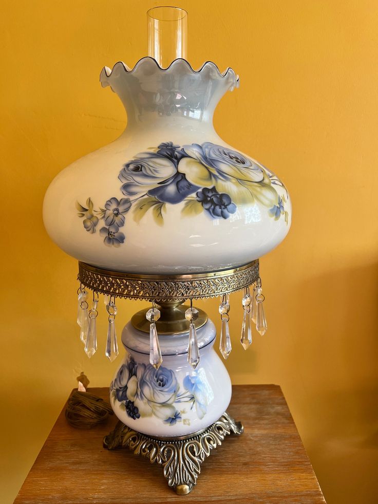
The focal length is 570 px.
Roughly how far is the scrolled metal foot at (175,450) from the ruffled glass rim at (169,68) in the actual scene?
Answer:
About 567 mm
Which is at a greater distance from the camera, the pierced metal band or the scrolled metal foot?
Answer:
The scrolled metal foot
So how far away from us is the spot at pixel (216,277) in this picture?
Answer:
About 757 mm
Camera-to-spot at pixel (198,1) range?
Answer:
About 1053 mm
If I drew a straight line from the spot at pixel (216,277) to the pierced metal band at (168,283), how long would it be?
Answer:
About 65 mm
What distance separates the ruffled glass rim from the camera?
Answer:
About 752 mm
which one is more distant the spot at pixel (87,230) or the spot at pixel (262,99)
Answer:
The spot at pixel (262,99)
